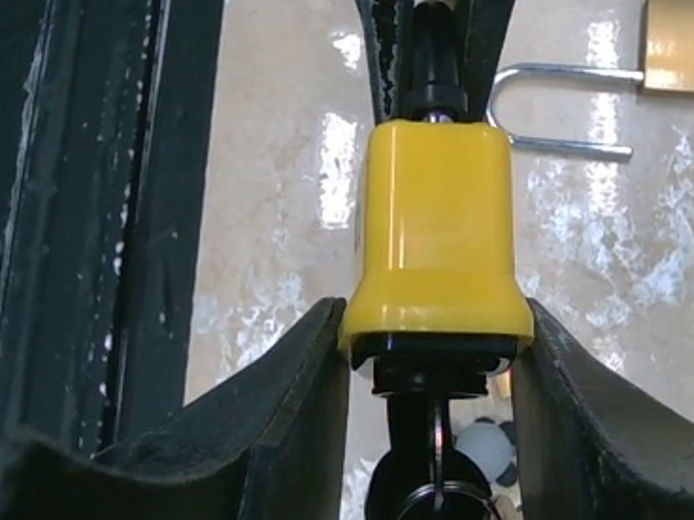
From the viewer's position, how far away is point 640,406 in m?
0.087

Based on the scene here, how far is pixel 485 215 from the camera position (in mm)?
108

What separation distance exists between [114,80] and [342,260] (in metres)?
0.168

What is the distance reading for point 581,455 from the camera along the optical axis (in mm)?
76

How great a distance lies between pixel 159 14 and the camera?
0.434 metres

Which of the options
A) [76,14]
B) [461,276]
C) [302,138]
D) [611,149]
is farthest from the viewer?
[76,14]

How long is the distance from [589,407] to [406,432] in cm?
4.1

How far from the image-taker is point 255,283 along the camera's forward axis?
39.3cm

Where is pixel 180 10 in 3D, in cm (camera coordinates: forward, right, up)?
(43.4, -9.5, 14.4)

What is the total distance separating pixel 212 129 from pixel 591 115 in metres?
0.204

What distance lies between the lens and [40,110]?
43.0cm

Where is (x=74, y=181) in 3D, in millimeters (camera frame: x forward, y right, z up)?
(420, -146, 43)

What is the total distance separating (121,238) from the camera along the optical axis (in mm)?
409

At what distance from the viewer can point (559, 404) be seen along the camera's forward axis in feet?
0.293

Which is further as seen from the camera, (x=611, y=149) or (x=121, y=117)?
(x=121, y=117)

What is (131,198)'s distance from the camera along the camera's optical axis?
0.415m

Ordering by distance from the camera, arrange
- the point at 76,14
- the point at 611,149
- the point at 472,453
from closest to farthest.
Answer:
the point at 472,453, the point at 611,149, the point at 76,14

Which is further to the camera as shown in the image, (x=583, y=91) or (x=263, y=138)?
(x=263, y=138)

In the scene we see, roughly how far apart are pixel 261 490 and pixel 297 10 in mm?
380

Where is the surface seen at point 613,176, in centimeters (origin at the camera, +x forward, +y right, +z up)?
(36.3, 13.6, 4.3)

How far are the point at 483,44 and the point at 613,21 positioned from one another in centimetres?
28.8

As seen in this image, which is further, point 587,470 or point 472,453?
point 472,453

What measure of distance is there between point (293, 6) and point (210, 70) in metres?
0.059
